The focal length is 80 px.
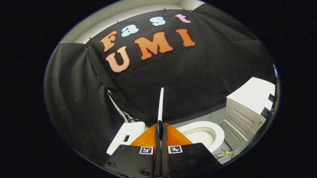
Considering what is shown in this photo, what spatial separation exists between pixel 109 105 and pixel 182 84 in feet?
3.923

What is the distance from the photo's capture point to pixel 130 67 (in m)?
0.960

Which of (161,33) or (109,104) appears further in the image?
(109,104)

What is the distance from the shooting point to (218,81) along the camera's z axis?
3.286 feet

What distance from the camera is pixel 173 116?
1.350 metres

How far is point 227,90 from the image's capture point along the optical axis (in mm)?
1033

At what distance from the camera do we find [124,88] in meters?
1.113

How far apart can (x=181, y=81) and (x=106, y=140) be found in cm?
143.6

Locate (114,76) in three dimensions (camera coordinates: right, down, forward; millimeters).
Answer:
(-701, -239, 1043)

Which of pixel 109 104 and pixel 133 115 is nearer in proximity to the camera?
pixel 109 104

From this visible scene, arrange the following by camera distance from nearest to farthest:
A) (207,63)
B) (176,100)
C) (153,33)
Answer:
(153,33), (207,63), (176,100)

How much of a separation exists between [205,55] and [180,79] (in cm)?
54.6

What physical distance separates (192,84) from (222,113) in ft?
3.319

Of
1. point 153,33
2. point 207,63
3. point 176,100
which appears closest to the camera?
point 153,33

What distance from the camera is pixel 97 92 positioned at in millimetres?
876

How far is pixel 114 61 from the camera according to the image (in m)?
0.891

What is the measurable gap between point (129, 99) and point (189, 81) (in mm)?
962

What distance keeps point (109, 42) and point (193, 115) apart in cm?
199.0

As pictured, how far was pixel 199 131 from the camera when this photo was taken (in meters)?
0.586

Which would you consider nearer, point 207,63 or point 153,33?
point 153,33

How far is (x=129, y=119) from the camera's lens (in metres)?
1.453

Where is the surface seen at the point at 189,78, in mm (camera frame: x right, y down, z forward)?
(379, -183, 1023)

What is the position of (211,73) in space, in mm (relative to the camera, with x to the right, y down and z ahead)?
(738, -292, 961)
